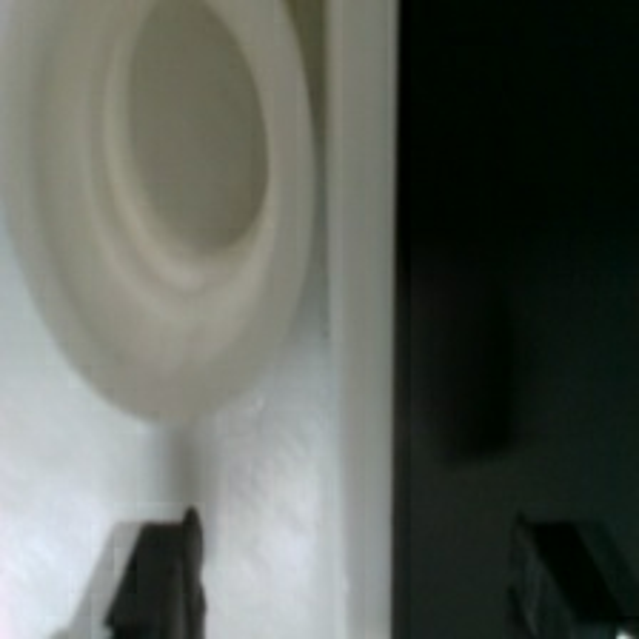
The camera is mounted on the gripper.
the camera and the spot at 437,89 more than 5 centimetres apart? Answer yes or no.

Yes

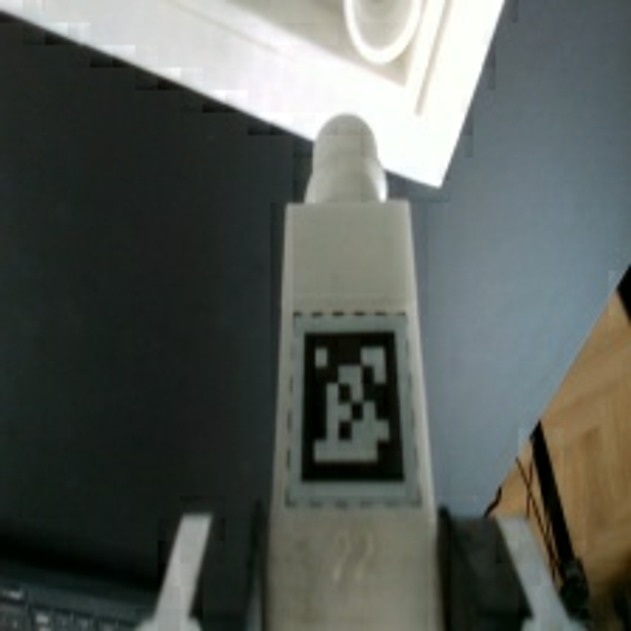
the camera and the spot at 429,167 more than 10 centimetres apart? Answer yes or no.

Yes

